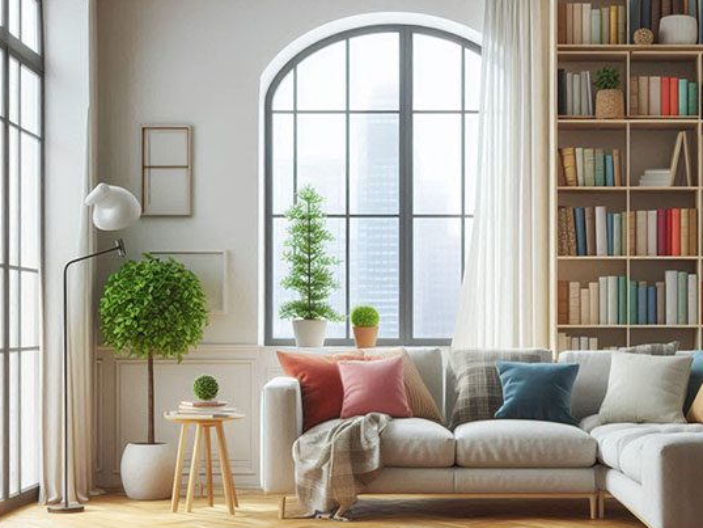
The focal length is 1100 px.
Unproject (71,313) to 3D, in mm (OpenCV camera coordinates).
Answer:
(-1551, 277, 6246)

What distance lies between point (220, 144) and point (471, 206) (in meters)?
1.59

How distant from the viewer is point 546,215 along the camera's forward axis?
6.62m

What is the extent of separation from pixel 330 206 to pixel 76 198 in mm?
1540

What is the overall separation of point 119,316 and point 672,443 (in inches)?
127

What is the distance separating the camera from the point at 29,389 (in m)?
6.09

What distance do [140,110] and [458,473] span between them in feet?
10.0

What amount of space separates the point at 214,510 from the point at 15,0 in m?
2.89

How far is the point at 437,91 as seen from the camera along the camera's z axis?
275 inches

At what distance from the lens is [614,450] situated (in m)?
5.00

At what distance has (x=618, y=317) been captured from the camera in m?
6.39

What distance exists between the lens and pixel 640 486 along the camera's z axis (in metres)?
4.57

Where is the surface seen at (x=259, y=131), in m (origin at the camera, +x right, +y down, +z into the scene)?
(-0.56, -0.81, 6.81)

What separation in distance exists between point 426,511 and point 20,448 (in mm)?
2180

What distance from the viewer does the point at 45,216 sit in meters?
6.34

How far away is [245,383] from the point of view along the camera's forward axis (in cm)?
668

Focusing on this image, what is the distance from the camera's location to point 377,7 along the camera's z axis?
6.78 metres

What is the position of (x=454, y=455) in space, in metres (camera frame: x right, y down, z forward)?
(0.50, 0.93, 5.35)
